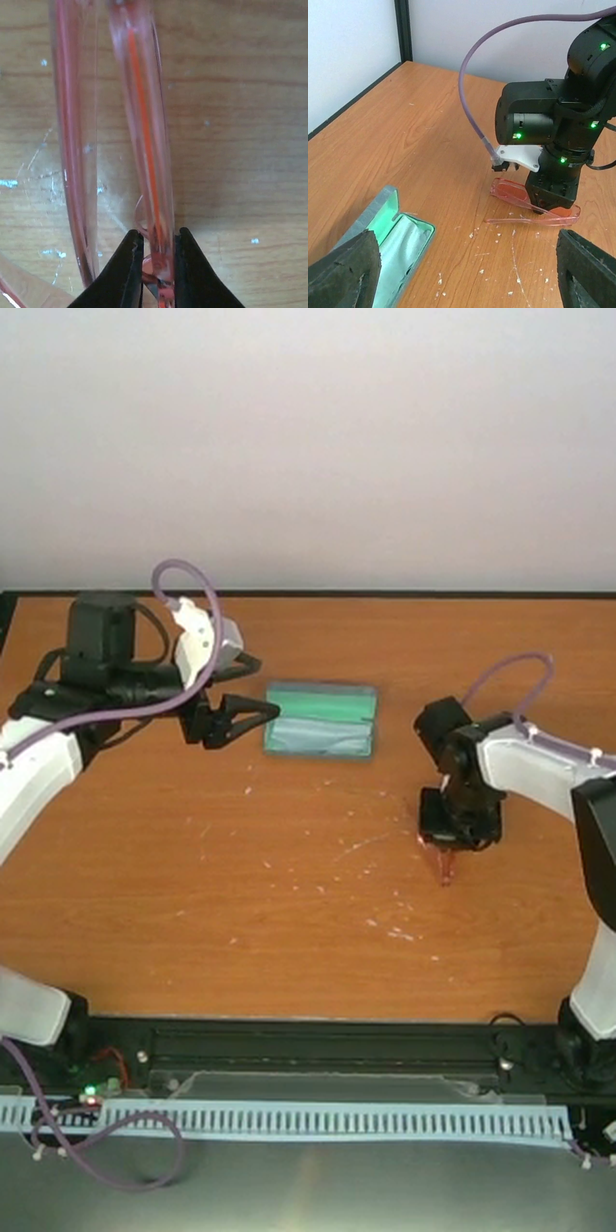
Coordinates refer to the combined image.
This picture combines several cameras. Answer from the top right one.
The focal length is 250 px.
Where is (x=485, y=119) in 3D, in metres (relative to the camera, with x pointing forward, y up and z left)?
(0.603, 0.082, -0.056)

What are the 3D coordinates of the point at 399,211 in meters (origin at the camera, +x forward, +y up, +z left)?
(0.415, -0.095, 0.103)

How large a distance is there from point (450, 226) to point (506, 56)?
0.54 m

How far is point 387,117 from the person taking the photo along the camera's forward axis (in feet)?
1.94

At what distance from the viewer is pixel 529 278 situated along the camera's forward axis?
349mm

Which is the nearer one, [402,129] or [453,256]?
[453,256]

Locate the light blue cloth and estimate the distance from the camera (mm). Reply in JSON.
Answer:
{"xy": [398, 246], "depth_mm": 363}

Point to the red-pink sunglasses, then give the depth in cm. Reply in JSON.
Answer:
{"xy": [560, 221], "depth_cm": 40.8}

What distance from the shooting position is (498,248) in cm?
37.8

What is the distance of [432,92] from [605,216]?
1.614ft

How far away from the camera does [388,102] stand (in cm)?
63.5

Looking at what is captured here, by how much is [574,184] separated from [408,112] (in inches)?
16.41

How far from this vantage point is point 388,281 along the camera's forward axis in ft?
1.08

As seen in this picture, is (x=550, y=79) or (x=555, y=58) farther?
(x=555, y=58)

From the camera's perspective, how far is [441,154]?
51.2cm

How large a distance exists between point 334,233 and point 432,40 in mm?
635

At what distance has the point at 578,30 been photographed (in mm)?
625

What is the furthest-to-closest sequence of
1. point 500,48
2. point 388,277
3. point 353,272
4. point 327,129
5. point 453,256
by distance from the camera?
point 500,48
point 327,129
point 453,256
point 388,277
point 353,272

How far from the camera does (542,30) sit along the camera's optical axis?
654 mm
